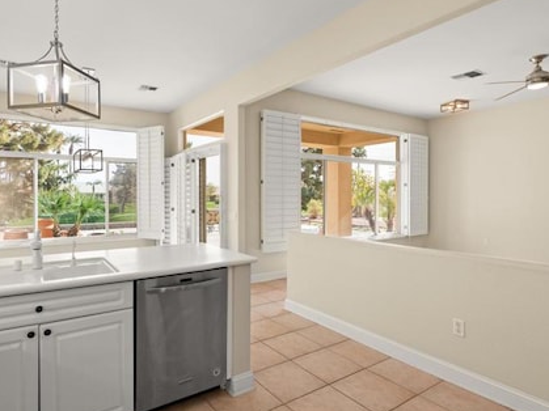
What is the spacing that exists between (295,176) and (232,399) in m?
3.43

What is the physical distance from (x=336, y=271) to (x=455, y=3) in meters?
2.24

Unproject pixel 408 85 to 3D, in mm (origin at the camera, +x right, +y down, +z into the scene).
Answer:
(1808, -1672, 5111)

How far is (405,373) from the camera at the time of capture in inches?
106

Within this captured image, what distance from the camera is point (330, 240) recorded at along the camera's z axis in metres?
3.45

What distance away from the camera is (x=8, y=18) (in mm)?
2612

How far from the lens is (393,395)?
93.7 inches

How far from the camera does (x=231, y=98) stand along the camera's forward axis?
4434 mm

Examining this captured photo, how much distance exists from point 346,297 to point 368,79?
117 inches

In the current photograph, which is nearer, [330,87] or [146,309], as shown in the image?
[146,309]

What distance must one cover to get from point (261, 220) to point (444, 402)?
9.88 feet

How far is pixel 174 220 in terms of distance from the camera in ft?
17.8

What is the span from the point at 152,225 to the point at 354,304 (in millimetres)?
3653

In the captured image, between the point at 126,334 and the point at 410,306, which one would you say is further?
the point at 410,306

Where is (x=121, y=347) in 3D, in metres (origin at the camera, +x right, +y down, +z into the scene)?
(-0.82, 0.76, 1.75)

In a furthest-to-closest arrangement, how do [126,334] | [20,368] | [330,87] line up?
[330,87], [126,334], [20,368]

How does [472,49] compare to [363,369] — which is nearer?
[363,369]

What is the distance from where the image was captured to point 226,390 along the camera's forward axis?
228cm

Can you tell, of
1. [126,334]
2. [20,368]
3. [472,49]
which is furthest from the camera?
[472,49]

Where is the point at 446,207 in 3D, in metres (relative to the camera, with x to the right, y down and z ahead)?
(3.25, 0.04, 7.24)

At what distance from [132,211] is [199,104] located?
7.13ft

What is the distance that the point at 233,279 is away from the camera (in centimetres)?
222

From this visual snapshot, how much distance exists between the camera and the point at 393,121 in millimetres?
6787
